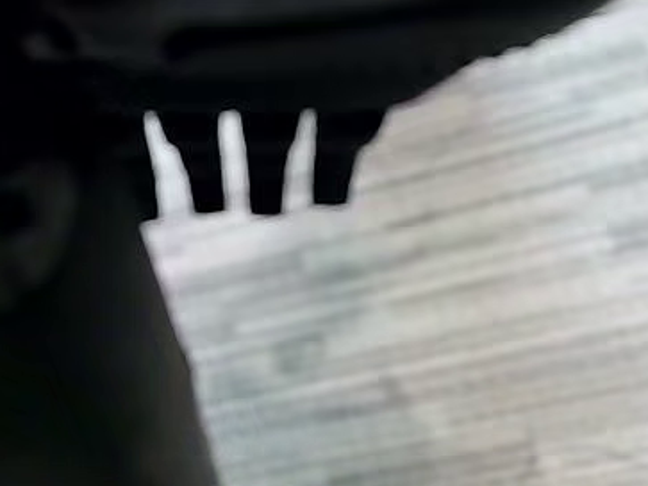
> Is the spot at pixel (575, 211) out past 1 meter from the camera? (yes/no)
No
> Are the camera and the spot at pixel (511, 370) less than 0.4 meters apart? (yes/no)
No
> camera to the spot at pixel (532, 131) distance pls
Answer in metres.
Approximately 0.670 meters
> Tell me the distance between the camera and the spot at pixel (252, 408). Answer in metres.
Approximately 0.601 meters
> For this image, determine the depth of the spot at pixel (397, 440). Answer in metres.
Approximately 0.576 meters
